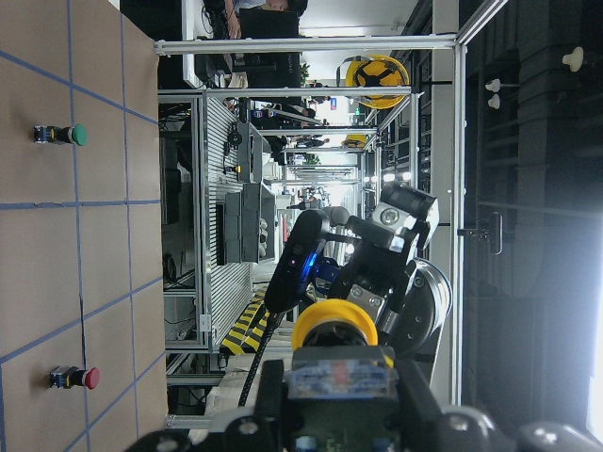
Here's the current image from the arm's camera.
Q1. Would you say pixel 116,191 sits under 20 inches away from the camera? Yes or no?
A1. no

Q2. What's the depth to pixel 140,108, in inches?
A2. Roughly 47.9 inches.

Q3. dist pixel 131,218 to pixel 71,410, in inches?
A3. That's roughly 19.0 inches.

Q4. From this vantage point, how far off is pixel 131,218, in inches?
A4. Approximately 45.5 inches.

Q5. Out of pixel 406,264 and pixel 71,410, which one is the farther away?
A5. Pixel 71,410 lies farther out.

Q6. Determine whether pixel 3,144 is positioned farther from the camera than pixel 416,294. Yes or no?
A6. yes

